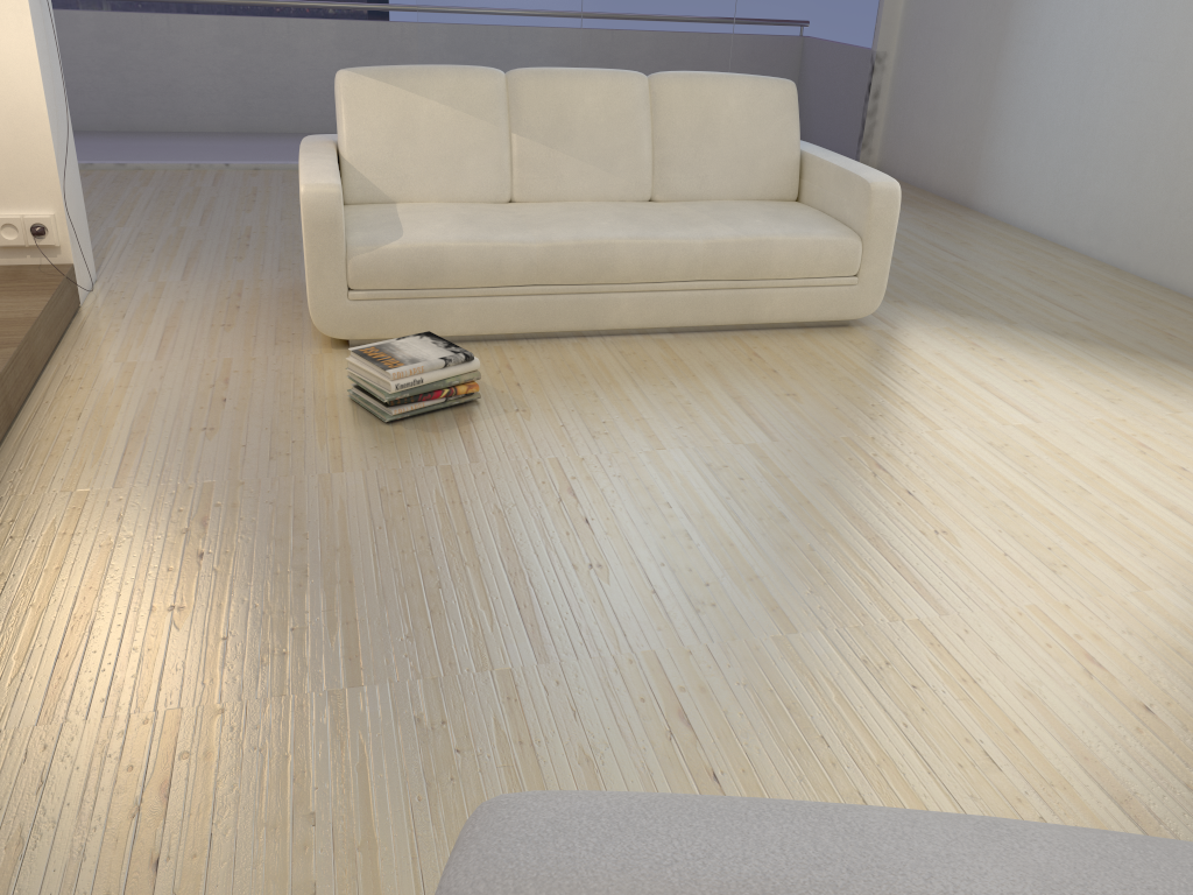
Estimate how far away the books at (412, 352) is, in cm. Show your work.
Edge pixels: (350, 350), (474, 358)
Real size ≈ 37.4 cm
Size in pixels = √((474 − 350)² + (358 − 350)²) = 124 px
Focal length ≈ 1030 px
Distance = focal length × real size / size in pixels = 1030 × 37.4 / 124 = 310.7 cm
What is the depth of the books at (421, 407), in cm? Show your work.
Edge pixels: (348, 395), (480, 398)
Real size ≈ 40.5 cm
Size in pixels = √((480 − 348)² + (398 − 395)²) = 132 px
Distance = focal length × real size / size in pixels = 1030 × 40.5 / 132 = 316.0 cm
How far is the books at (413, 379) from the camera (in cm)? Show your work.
Edge pixels: (347, 368), (478, 368)
Real size ≈ 39.9 cm
Size in pixels = 478 − 347 = 131 px
Distance = focal length × real size / size in pixels = 1030 × 39.9 / 131 = 313.7 cm
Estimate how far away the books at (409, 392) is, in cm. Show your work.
Edge pixels: (347, 375), (480, 377)
Real size ≈ 40.5 cm
Size in pixels = √((480 − 347)² + (377 − 375)²) = 133 px
Distance = focal length × real size / size in pixels = 1030 × 40.5 / 133 = 313.6 cm
